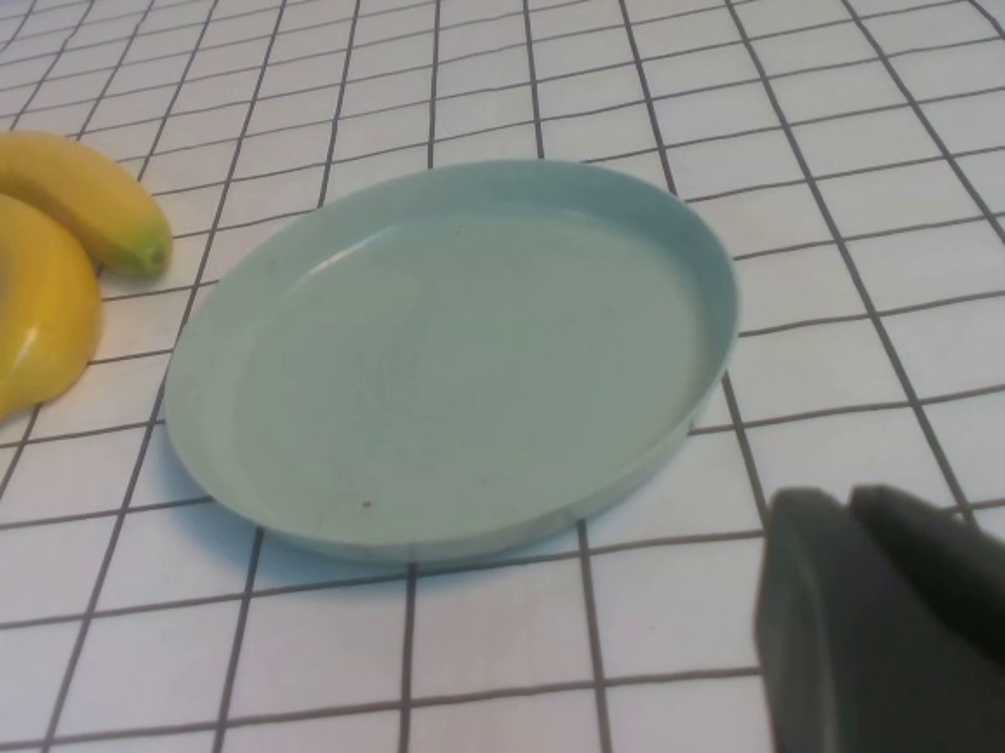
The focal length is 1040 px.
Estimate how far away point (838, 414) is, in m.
0.295
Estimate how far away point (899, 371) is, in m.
0.302
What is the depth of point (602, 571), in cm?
27.1
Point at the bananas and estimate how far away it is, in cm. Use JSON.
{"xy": [33, 266], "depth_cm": 38.5}
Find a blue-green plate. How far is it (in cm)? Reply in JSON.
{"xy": [449, 353], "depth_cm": 34.5}
